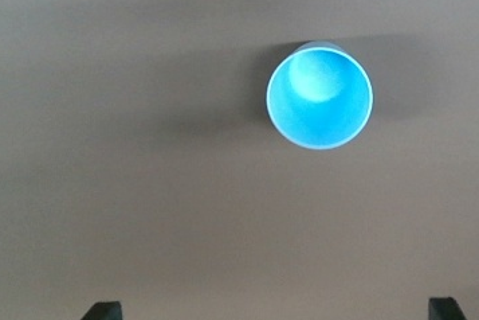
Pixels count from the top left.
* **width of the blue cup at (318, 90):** 8.5 centimeters
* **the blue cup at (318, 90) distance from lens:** 45.4 centimeters
